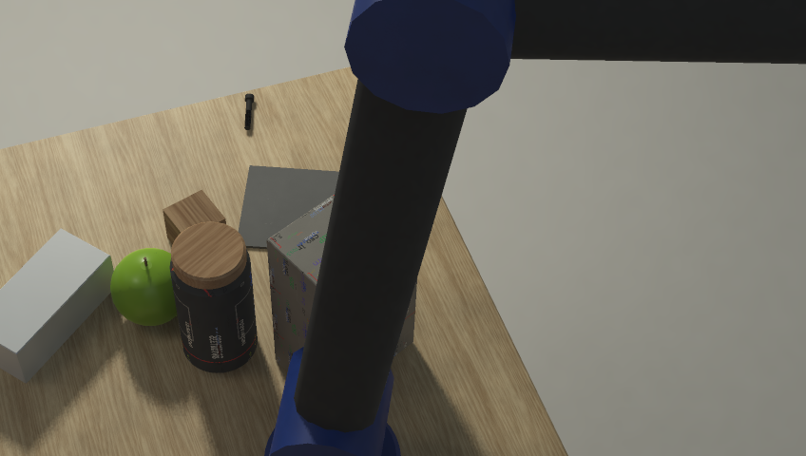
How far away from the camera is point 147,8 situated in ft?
7.908

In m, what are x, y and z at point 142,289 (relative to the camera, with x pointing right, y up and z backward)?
(-0.225, -0.053, -1.239)

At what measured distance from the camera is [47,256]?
127.1 centimetres

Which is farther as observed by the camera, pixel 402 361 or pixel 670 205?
pixel 670 205

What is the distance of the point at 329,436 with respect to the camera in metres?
1.070

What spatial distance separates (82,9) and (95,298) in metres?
1.225

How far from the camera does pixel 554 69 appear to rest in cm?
234.8

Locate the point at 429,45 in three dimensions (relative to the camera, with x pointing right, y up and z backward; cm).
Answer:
(1.3, 9.3, -73.0)

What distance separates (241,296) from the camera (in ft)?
3.880

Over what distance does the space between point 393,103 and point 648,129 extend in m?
1.558

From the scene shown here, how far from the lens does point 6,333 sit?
1219mm

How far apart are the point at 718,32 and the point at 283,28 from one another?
1.610m

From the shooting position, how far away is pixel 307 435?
3.513 ft

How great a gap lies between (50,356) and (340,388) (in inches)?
13.93

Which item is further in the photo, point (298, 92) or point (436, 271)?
point (298, 92)

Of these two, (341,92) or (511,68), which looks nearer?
(341,92)

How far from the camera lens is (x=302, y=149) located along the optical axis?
1.420m
